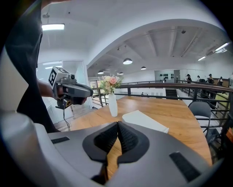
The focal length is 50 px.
Depth-wise, the box seen at <144, 121> or the surface at <94, 109>: which comes first?
Answer: The box seen at <144, 121>
Say how far the box seen at <144, 121> is from the surface at <80, 108>.
Answer: About 3.38 metres
Compute the depth of the surface at <73, 62> in camera coordinates.
Answer: About 1.92 metres
I'd like the distance from the camera to the surface at <80, 108>.
Answer: About 2.74 metres
I want the depth gap: how far behind the surface at <73, 57> is the surface at <133, 67>?
Answer: About 3.38 metres
Please estimate how far the surface at <133, 67> lies from the surface at <130, 114>.
Answer: About 5.76 metres
The surface at <83, 62> is how far from the camera?
Answer: About 2.17 metres
What is the distance between the camera and the surface at <130, 114>?
Answer: About 0.37 metres
